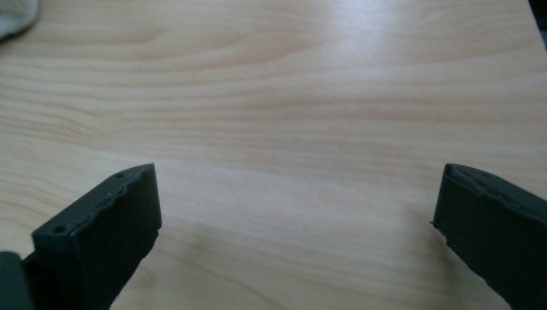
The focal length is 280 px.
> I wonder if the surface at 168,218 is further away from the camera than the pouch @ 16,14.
no
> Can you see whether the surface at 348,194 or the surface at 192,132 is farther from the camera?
the surface at 192,132
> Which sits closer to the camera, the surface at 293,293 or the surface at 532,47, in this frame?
the surface at 293,293
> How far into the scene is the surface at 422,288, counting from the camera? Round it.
0.09 m
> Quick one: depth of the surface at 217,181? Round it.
0.12 m
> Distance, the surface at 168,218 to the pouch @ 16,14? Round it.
0.17 m
